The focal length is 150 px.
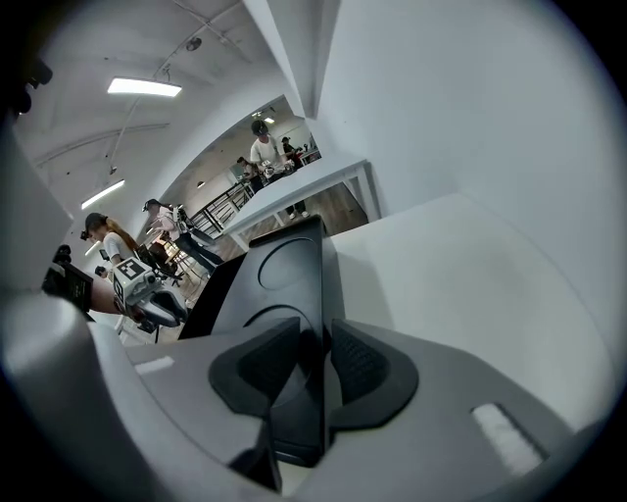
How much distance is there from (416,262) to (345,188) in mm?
2376

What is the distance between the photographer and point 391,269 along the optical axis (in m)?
0.183

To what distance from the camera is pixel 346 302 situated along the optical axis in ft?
0.578

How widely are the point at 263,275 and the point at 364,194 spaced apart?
820 millimetres

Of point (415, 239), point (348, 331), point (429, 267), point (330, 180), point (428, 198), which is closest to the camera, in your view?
point (348, 331)

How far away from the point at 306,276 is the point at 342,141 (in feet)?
4.394

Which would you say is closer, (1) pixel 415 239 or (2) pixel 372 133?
(1) pixel 415 239

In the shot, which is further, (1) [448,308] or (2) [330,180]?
(2) [330,180]

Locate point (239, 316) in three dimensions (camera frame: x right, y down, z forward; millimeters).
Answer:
(-83, 74, 142)

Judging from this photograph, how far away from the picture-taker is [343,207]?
1902mm

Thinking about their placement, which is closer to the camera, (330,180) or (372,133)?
(372,133)

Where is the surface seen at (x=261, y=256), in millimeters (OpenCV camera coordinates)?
(-80, 13, 208)

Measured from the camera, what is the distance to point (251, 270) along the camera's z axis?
7.62 inches

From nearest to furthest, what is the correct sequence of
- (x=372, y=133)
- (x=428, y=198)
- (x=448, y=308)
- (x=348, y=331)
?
(x=348, y=331) → (x=448, y=308) → (x=428, y=198) → (x=372, y=133)

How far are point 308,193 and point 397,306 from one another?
2.411 ft

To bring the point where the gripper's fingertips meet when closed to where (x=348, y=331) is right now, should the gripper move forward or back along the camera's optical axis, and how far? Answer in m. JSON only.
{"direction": "back", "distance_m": 0.022}

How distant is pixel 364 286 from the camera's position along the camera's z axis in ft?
0.596

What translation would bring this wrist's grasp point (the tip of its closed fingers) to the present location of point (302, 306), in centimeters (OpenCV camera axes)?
(-0.5, 0.0, 2.0)

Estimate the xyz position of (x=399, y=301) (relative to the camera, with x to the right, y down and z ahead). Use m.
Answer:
(0.094, 0.061, 0.149)

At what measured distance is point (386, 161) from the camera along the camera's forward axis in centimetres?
51.7

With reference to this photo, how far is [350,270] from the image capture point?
211 mm

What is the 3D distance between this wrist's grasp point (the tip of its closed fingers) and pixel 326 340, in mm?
28

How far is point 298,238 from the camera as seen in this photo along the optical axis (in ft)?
0.665

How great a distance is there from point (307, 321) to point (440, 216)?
26.0cm

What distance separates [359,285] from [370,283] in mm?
15

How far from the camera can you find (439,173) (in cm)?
26.3

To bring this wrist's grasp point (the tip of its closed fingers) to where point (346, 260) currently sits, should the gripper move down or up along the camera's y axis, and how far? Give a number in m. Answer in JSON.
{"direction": "up", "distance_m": 0.033}
